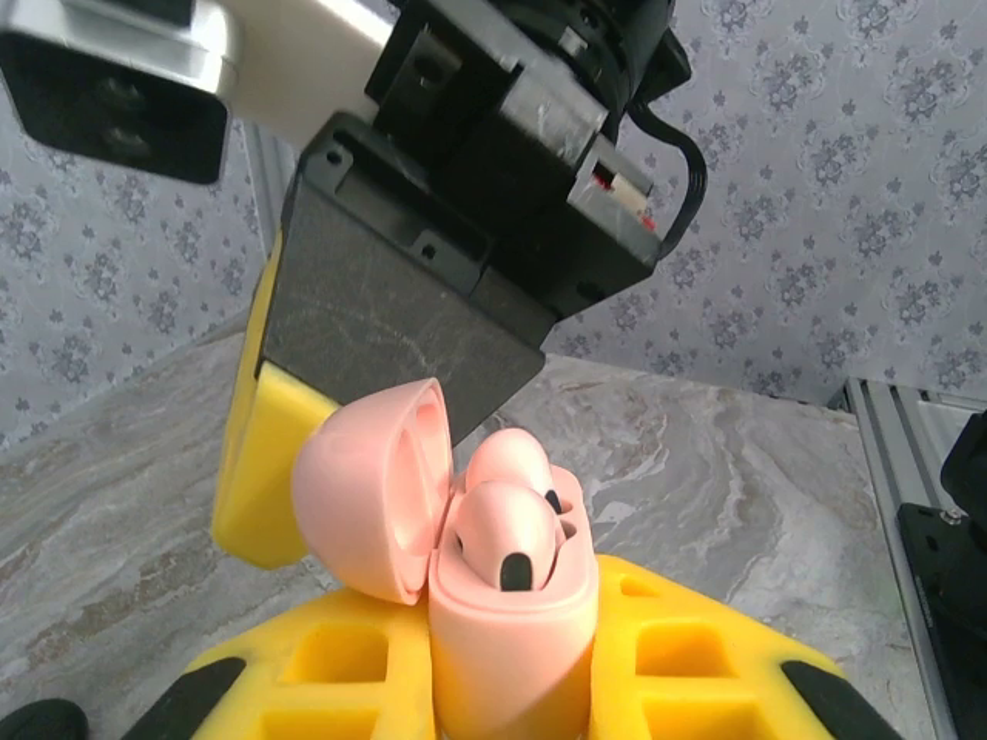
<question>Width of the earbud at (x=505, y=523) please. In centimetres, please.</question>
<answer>1.2 centimetres.</answer>
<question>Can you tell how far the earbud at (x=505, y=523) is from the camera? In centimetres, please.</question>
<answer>6.8 centimetres.</answer>
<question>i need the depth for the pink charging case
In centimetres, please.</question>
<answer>6.3 centimetres.</answer>
